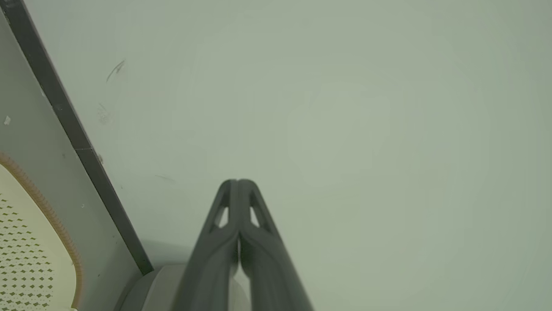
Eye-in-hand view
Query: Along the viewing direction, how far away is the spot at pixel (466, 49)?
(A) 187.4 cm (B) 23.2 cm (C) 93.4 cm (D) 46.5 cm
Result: D
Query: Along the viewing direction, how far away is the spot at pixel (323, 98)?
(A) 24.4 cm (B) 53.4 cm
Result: B
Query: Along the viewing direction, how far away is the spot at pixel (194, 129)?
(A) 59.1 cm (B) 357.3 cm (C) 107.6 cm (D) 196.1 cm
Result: A
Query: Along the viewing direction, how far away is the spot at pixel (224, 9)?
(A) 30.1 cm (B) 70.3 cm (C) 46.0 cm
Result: C
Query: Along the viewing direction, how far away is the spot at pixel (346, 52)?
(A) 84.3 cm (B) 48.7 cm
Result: B
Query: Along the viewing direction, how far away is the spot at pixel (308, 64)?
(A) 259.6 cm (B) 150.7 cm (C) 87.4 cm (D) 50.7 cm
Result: D
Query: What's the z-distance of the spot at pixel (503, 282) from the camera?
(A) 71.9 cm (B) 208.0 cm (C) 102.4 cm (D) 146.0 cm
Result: A
